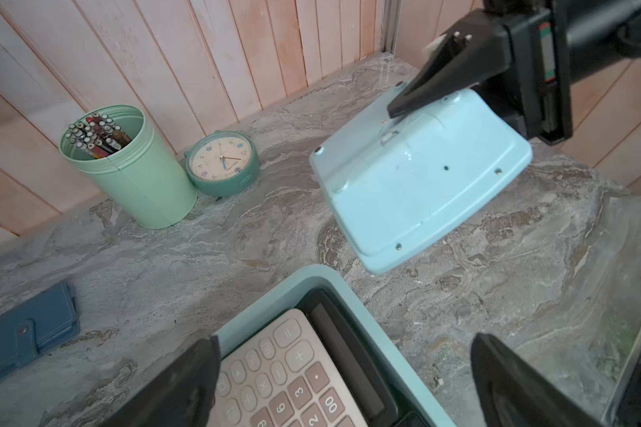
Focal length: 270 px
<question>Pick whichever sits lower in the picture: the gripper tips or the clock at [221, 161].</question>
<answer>The gripper tips.</answer>
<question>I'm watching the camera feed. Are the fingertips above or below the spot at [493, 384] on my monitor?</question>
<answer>Above.</answer>
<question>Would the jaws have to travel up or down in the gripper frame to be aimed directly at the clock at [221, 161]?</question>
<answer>Down.</answer>
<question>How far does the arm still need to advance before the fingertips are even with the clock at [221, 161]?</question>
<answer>~38.2 cm.</answer>
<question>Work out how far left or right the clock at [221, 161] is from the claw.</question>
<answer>Left 21.8 cm.</answer>
